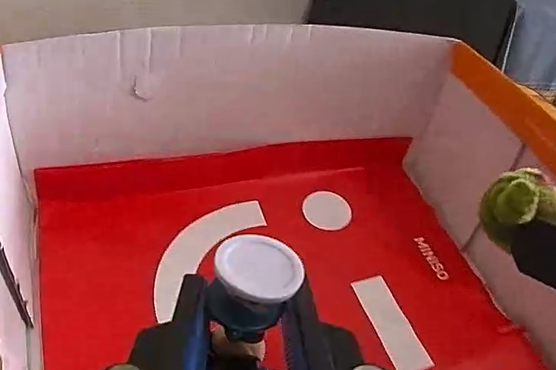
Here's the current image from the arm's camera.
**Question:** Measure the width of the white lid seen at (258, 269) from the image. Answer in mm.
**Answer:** 21 mm

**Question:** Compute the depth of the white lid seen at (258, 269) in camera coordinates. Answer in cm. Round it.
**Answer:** 11 cm

